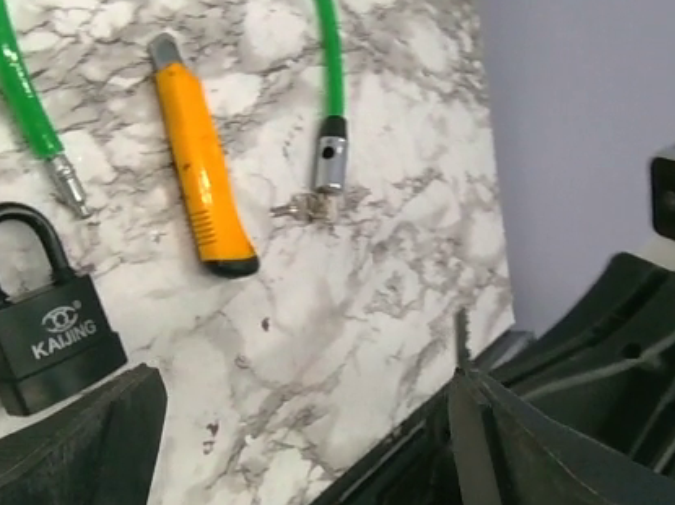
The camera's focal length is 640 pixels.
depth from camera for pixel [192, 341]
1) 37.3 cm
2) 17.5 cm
1) 37.3 cm
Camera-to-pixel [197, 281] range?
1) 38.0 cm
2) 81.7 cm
1) 38.0 cm
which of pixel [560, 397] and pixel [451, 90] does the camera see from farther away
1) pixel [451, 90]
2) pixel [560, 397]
1) pixel [451, 90]
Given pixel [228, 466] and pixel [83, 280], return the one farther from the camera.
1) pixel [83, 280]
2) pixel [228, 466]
2) pixel [228, 466]
